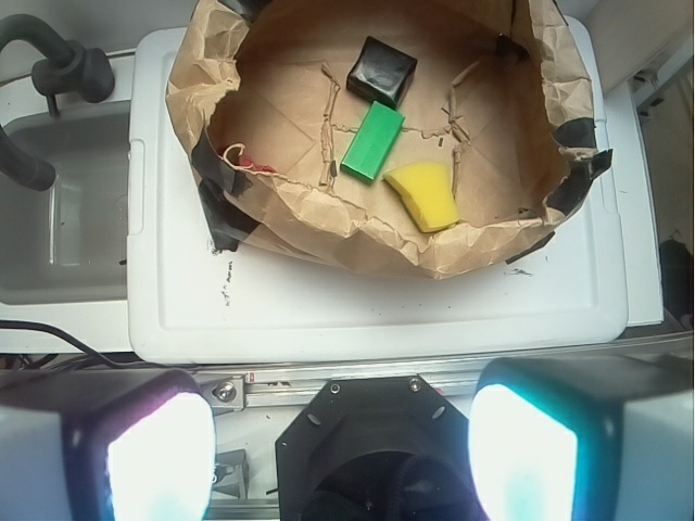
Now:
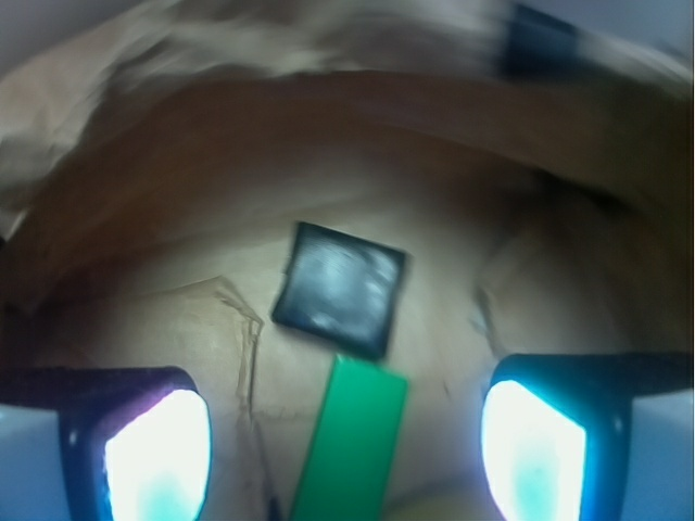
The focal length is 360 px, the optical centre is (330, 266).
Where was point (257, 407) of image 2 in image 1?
[332, 122]
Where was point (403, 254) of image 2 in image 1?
[414, 59]
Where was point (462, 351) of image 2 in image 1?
[434, 119]
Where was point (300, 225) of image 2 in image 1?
[367, 37]
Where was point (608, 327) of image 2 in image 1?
[513, 125]
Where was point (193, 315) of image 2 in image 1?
[308, 77]
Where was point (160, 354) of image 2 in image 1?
[289, 91]
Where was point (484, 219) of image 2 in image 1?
[463, 60]
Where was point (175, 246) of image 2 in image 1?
[304, 43]
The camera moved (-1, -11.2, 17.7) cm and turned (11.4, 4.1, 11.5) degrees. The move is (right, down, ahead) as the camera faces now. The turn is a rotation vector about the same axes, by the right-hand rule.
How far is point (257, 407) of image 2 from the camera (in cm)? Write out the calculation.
In image 1: (332, 122)
Lens distortion: small
Without the rotation = (332, 122) rotated by (-11.4, -4.1, -11.5) degrees = (287, 204)
Shift in y = 204 - 407 = -203 px
Pixels from centre = 204 - 266 = -62 px
Depth = (focal length * move down - pixels from centre * move ahead) / shift = (360 * (-11.2) - (-62) * 17.7) / (-203) = (-4032 - (-1097.4)) / (-203) = -2934.6 / (-203) = 14.5 cm
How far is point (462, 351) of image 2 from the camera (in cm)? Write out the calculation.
In image 1: (434, 119)
Lens distortion: small
Without the rotation = (434, 119) rotated by (-11.4, -4.1, -11.5) degrees = (379, 185)
Shift in y = 185 - 351 = -166 px
Pixels from centre = 185 - 266 = -81 px
Depth = (focal length * move down - pixels from centre * move ahead) / shift = (360 * (-11.2) - (-81) * 17.7) / (-166) = (-4032 - (-1433.7)) / (-166) = -2598.3 / (-166) = 15.7 cm
